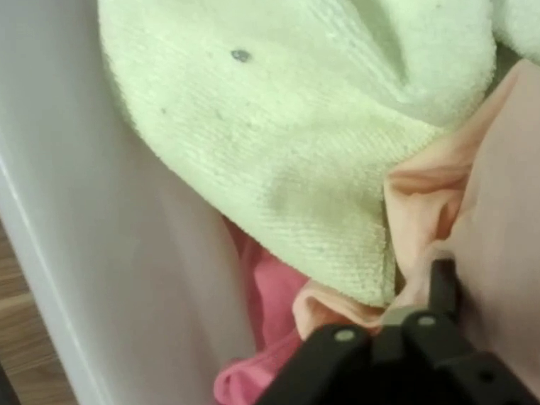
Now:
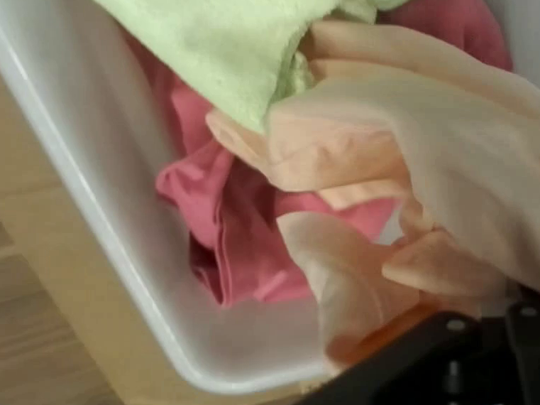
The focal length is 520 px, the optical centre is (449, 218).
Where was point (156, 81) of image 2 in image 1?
[243, 256]
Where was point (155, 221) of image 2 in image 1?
out of view
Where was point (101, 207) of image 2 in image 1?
out of view
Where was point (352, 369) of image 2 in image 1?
on the gripper
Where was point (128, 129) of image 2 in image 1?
[193, 317]
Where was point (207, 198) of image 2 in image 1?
out of view
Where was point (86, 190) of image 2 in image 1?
out of view
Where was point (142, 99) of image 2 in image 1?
[222, 276]
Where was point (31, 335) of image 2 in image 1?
out of view
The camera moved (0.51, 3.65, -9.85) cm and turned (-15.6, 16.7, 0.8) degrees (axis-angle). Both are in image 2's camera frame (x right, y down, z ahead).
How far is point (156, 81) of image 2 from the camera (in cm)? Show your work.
Match in image 1: (243, 256)
Lens distortion: small
With the camera's turn undone = (243, 256) rotated by (15.6, -16.7, -0.8) degrees = (31, 110)
Parallax in x = 31 - 156 = -125 px
Pixels from centre = 31 - 449 = -418 px
Depth = (focal length · move right - pixels from centre · move ahead) / parallax = (520 · 0.51 - (-418) · (-9.85)) / (-125) = (265.2 - 4117.3) / (-125) = -3852.1 / (-125) = 30.8 cm
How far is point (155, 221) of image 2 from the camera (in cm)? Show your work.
Match in image 1: out of view, so can't triangulate
Depth ≈ 29.6 cm
